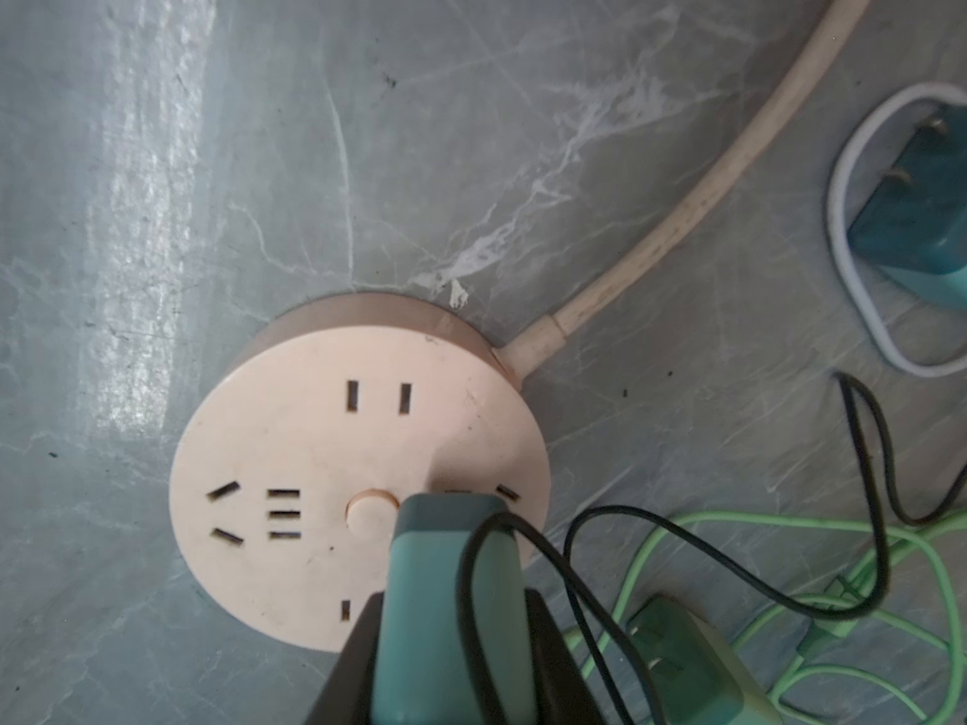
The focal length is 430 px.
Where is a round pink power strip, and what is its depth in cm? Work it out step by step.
Pixel: (366, 405)
Edges: (185, 558), (501, 366)
Size in pixels = √((501 - 185)² + (558 - 366)²) = 370 px
Actual size ≈ 9.5 cm
Distance = focal length · actual size / size in pixels = 430 · 9.5 / 370 = 11.0 cm
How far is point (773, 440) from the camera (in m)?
0.166
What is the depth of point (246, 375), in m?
0.096
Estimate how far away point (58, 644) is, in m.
0.152
